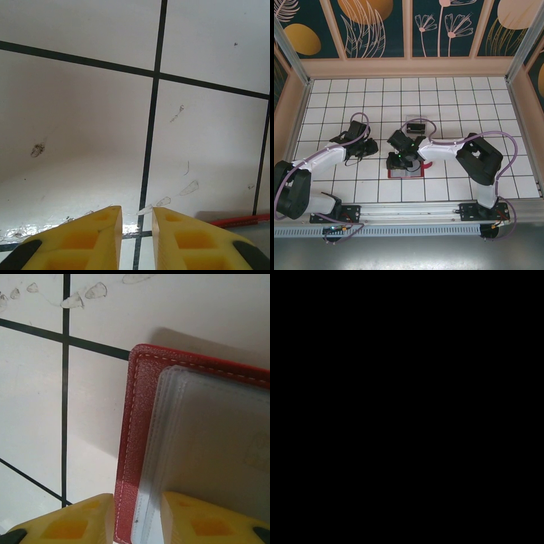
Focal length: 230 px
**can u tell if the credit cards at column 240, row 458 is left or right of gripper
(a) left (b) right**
(b)

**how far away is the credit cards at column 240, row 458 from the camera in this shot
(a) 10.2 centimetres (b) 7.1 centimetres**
(b)

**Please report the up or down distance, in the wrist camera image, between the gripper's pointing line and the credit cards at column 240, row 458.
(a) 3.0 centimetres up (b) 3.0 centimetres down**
(a)

